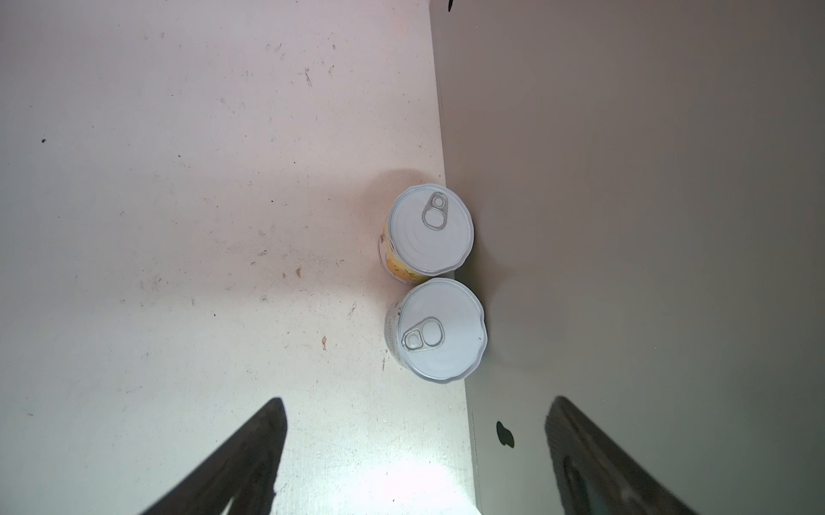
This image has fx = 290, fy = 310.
The can near column 433, row 324 sideways from the fingers: how far?
0.017 meters to the right.

If the hand keeps moving straight where it points, how far until the fingertips are level with the can near column 433, row 324?
~0.115 meters.

